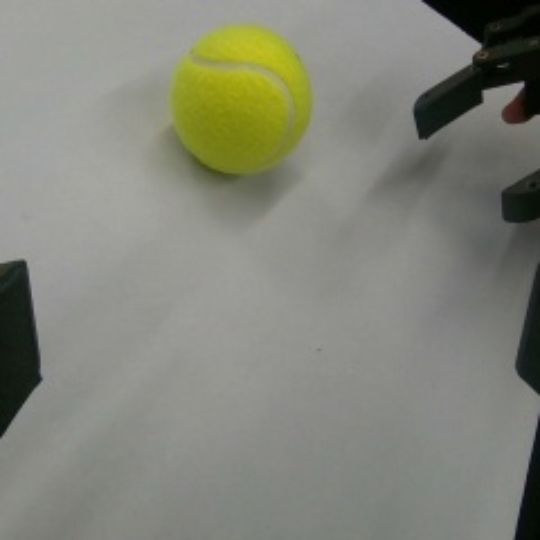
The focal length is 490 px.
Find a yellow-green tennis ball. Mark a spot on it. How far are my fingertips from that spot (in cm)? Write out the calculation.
Where the fingertips would meet: at (268, 278), depth ≈ 11.2 cm
Yellow-green tennis ball: at (239, 84), depth ≈ 20.2 cm
Ahead = object depth - fingertip depth = 20.2 - 11.2 = 9.0 cm
Right of the fingertips ≈ -0.4 cm
Down from the fingertips ≈ -7.9 cm
Distance = sqrt(ahead^2 + right^2 + down^2) = sqrt(9.0^2 + (-0.4)^2 + (-7.9)^2) = 12.0 cm
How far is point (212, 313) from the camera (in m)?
0.213
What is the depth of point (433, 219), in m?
0.293
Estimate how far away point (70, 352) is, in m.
0.185
